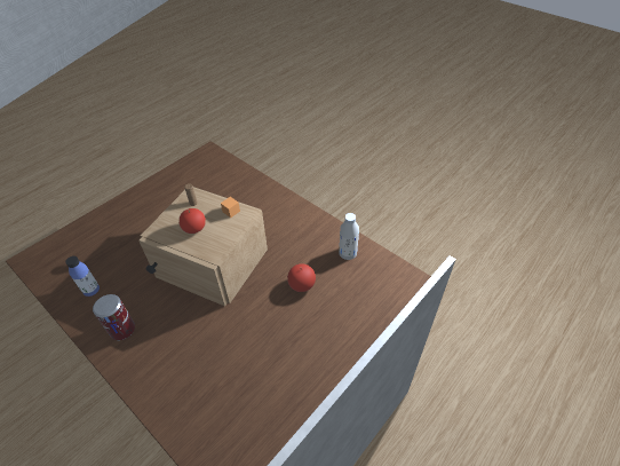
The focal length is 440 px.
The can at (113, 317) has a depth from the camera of 1.09 m.
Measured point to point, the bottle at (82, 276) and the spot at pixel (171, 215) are 0.28 m apart.
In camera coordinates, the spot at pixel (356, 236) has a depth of 1.26 m.
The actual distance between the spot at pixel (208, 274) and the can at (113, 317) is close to 0.25 m.
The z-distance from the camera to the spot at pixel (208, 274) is 1.13 m.
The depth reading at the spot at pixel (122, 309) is 1.11 m.
